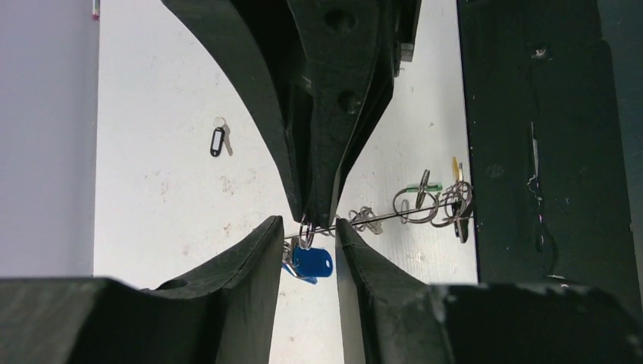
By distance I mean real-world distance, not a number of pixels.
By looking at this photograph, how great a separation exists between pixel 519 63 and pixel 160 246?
1.953 feet

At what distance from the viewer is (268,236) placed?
113 millimetres

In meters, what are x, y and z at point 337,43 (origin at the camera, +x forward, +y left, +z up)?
(0.088, -0.005, 0.038)

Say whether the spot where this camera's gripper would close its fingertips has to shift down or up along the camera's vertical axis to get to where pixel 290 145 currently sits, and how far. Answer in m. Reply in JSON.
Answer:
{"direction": "up", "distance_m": 0.033}

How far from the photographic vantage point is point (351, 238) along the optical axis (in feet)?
0.37

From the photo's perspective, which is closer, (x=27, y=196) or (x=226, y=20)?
(x=226, y=20)

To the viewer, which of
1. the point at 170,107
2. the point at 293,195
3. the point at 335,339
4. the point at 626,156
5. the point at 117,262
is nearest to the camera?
the point at 293,195

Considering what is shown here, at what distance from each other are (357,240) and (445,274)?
0.30 m

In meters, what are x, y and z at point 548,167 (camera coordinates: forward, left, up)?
(0.333, -0.235, 0.019)

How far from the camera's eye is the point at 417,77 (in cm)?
39.9

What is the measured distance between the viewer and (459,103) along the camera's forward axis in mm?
376

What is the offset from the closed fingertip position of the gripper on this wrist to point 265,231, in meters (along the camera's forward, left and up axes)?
(-0.030, 0.015, 0.000)

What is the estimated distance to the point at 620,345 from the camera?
30 millimetres

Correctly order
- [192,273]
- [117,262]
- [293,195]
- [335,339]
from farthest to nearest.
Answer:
[117,262] → [335,339] → [293,195] → [192,273]

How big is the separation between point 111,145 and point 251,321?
712 millimetres

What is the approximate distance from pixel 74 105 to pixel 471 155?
0.77 metres

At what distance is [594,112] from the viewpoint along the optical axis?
12.59 inches

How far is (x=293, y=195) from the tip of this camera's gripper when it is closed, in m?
0.01

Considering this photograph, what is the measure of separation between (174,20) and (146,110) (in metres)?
0.17

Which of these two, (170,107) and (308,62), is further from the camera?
(170,107)

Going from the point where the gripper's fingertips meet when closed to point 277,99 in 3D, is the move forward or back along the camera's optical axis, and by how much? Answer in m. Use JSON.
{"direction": "back", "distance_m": 0.035}

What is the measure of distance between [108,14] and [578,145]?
86.2 centimetres

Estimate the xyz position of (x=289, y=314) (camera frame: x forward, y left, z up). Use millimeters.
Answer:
(456, 42, -178)

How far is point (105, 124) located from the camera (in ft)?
2.20

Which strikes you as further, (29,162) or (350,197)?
(29,162)

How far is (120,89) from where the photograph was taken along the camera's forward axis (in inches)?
25.79

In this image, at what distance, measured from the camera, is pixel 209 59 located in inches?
21.71
